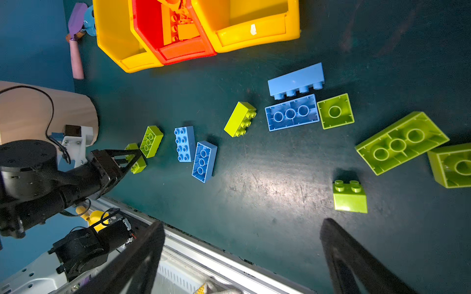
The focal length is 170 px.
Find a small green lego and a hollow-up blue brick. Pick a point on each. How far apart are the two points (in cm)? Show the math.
Small green lego: pixel (349, 193), depth ≈ 18.6 cm
Hollow-up blue brick: pixel (306, 78), depth ≈ 19.4 cm
Gap in the image plane ≈ 13.2 cm
Depth gap = 19.4 - 18.6 = 0.8 cm
Total distance = sqrt(gap in the image plane^2 + depth gap^2) = sqrt(13.2^2 + 0.8^2) = 13.2 cm
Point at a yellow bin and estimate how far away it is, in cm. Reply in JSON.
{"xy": [118, 43], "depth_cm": 33.3}
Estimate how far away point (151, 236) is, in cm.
8.4
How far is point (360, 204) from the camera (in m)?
0.18
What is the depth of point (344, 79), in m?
0.20
